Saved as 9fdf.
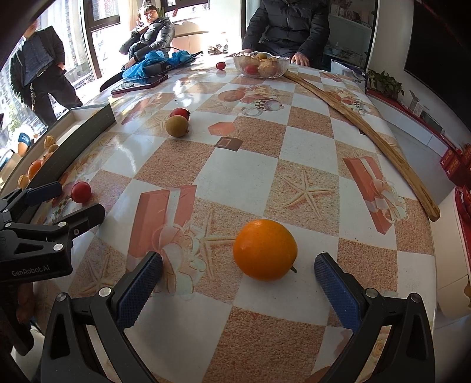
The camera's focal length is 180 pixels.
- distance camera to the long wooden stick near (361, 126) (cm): 19.8
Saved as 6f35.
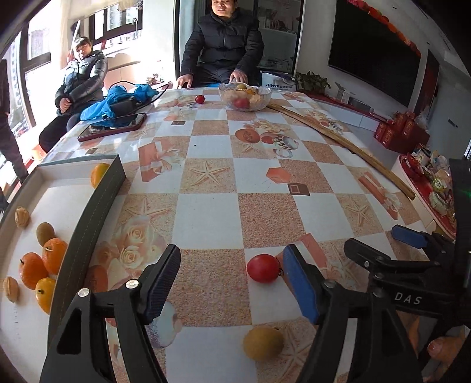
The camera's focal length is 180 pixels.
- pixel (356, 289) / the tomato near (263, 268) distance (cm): 10.0
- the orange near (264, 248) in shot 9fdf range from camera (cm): 9.0
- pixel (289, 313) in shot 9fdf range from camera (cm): 9.2
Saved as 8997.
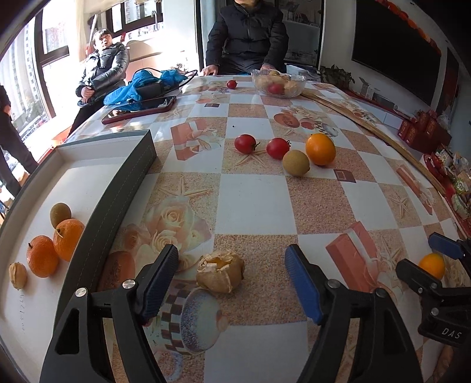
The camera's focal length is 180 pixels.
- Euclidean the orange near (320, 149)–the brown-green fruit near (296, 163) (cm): 3.7
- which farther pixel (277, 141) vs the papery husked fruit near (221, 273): pixel (277, 141)
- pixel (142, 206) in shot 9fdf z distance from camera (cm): 13.8
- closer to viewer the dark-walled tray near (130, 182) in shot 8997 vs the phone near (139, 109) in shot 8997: dark-walled tray
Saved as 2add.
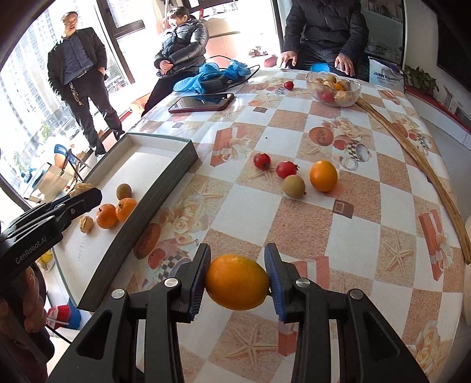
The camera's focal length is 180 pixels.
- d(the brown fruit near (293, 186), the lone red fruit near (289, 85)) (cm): 30.9
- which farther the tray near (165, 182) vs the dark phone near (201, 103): dark phone
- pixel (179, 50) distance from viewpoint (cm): 99.2
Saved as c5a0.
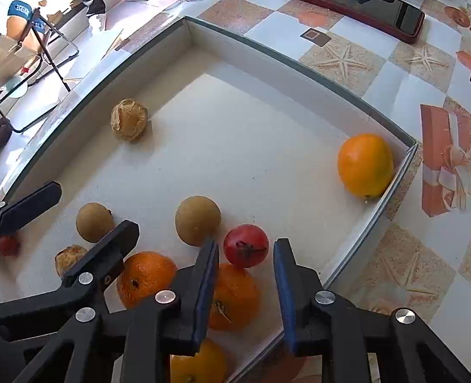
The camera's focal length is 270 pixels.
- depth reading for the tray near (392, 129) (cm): 12.9
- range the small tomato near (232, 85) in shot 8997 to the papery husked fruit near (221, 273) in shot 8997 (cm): 40.6
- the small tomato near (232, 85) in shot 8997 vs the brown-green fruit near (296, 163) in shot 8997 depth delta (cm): 19.6
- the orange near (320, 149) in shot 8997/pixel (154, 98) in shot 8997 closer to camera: orange near (320, 149) in shot 8997
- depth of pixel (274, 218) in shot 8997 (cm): 14.1
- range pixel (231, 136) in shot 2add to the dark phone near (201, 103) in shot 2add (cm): 16.7
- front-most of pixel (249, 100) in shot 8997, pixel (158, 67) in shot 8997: pixel (249, 100) in shot 8997
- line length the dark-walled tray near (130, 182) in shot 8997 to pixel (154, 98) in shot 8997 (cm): 29.7
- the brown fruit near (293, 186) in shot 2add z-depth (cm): 18.9
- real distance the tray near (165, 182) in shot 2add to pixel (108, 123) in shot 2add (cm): 163.1
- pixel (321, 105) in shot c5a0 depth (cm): 16.3
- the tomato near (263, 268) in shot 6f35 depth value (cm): 12.4
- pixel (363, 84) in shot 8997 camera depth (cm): 141.1
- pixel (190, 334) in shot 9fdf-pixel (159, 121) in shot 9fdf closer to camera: pixel (190, 334) in shot 9fdf
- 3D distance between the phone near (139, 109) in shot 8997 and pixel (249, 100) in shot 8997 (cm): 22.2
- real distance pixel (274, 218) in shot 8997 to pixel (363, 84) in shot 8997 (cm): 247.9
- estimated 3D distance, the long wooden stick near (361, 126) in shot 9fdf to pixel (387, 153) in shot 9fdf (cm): 5.8
